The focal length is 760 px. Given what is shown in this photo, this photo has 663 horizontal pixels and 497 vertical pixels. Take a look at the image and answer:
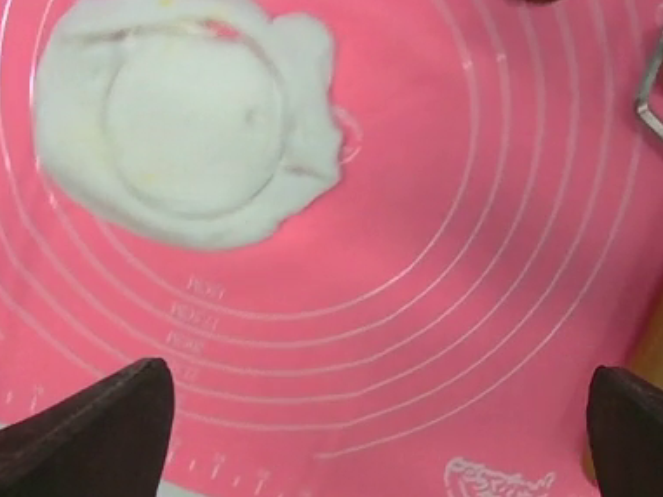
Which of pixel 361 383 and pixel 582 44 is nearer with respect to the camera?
pixel 582 44

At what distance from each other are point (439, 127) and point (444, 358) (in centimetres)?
9.0

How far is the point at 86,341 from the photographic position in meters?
0.30

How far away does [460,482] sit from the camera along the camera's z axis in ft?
1.01

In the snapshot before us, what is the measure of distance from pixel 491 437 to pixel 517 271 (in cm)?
7.1

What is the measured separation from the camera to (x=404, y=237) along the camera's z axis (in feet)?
0.92

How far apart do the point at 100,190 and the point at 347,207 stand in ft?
0.29

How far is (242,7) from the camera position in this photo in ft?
0.85

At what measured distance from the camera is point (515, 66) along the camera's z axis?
0.26 m

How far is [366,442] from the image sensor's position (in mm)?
306

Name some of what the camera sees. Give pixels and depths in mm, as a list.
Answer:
- pink mat [409, 304]: 288 mm
- dough [185, 112]: 267 mm

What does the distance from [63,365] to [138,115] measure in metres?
0.11

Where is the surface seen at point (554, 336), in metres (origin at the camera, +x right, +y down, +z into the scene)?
(0.087, 0.034, 0.288)

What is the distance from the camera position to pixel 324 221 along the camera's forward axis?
0.28m

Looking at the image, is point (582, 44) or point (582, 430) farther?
point (582, 430)

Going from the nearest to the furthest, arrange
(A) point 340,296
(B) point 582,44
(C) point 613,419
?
(C) point 613,419, (B) point 582,44, (A) point 340,296

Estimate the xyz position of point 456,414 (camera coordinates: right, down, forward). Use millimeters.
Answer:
(51, 67, 300)

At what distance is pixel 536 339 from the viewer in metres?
0.29
